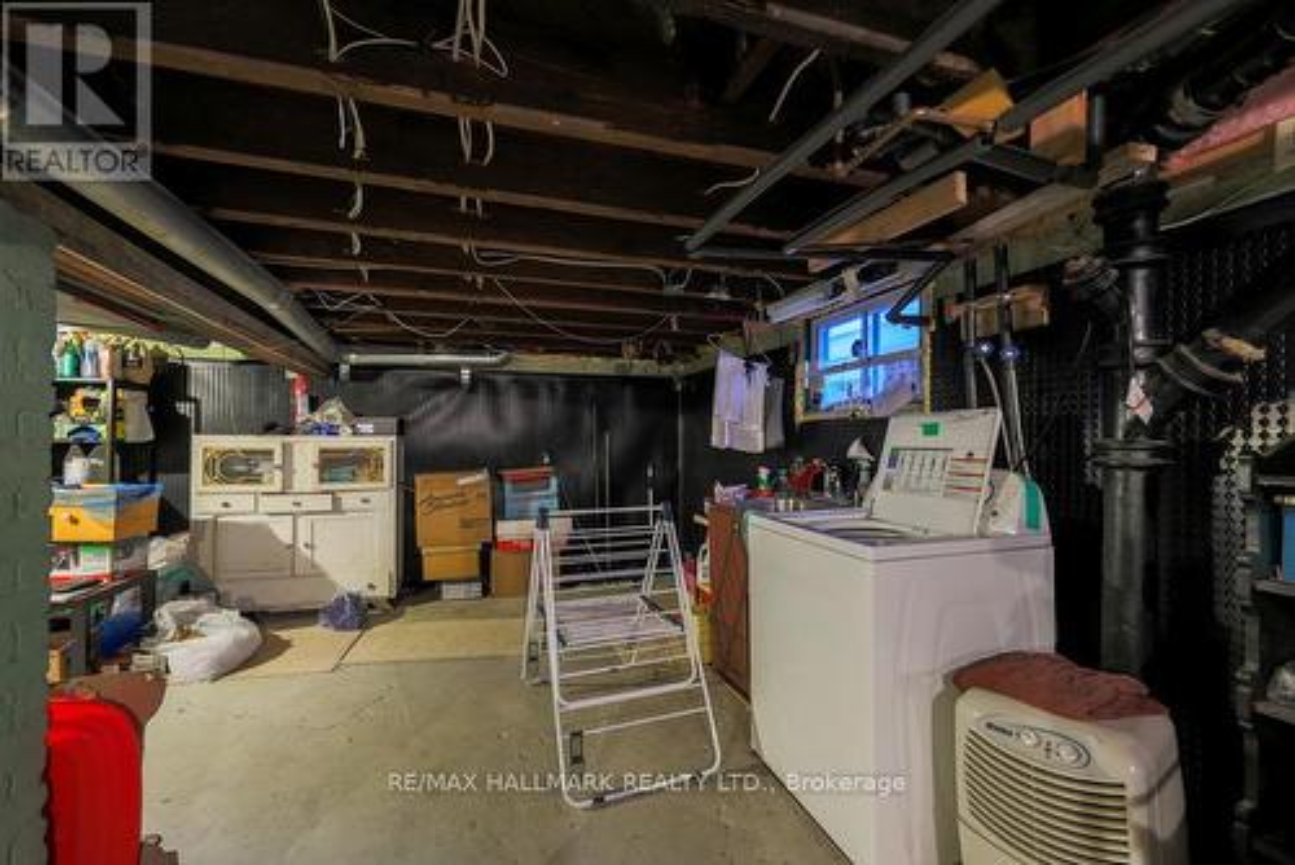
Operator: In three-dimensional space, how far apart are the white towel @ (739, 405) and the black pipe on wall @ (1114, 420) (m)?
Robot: 1.79
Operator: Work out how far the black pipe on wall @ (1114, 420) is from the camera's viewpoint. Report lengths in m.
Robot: 1.54
